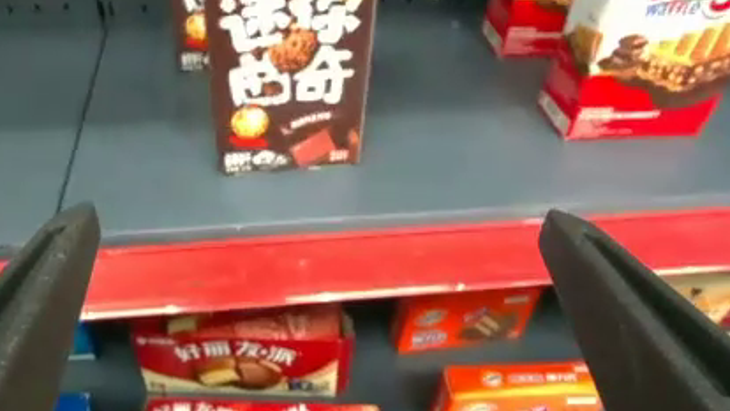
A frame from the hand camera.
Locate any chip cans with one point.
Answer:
no chip cans visible
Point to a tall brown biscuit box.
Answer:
(286,39)
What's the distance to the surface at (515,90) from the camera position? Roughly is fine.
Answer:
489 millimeters
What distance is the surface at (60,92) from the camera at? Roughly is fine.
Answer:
415 millimeters
